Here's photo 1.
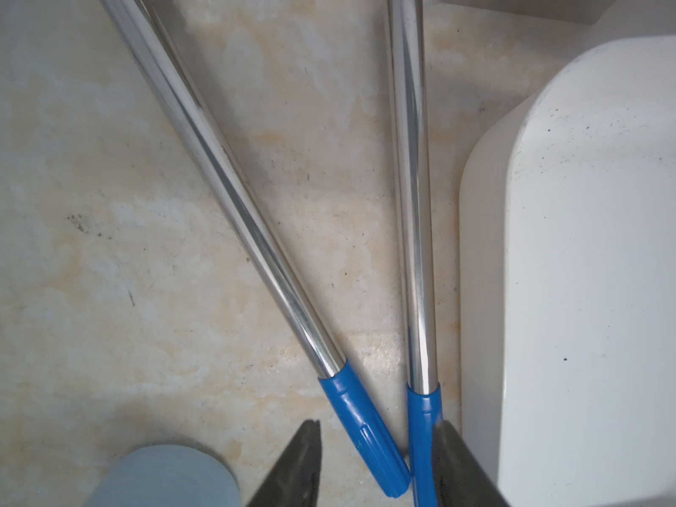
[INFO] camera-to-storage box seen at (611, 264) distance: 19.2 cm.
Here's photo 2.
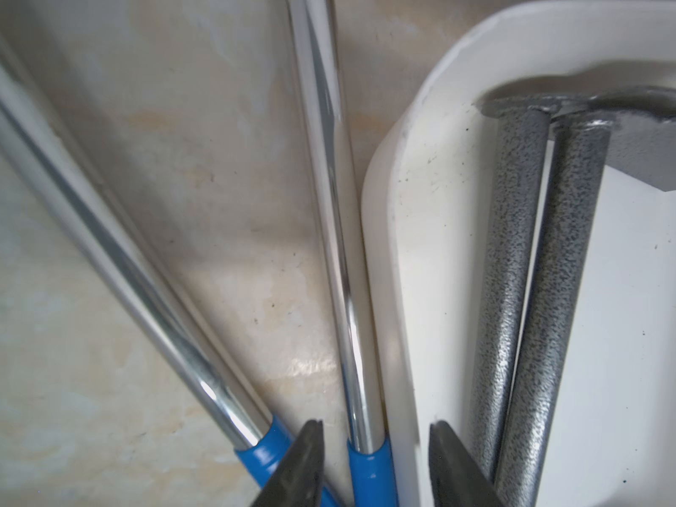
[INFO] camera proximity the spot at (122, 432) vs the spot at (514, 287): The spot at (514, 287).
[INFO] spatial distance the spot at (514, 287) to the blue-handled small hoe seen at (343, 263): 8.7 cm.
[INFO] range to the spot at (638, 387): 20.6 cm.
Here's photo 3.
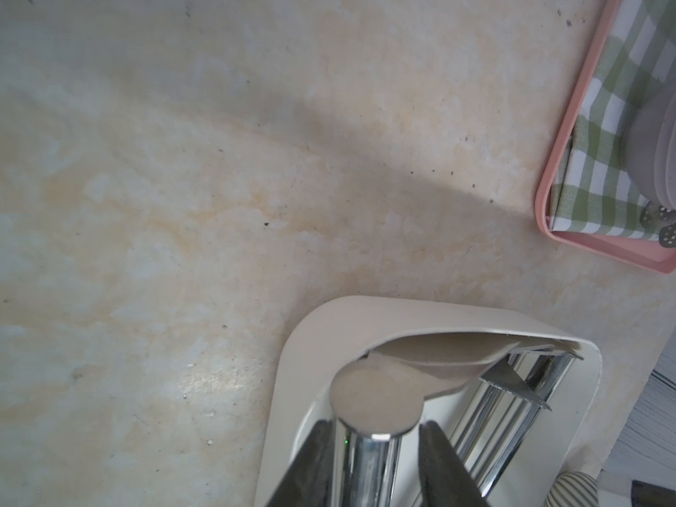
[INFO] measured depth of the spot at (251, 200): 16.5 cm.
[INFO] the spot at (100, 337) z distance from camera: 16.2 cm.
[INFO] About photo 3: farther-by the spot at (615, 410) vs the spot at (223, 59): 29.4 cm.
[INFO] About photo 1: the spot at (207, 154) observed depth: 16.5 cm.
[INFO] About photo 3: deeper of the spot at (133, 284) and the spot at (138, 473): The spot at (138, 473).
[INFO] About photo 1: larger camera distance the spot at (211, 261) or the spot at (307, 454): The spot at (211, 261).
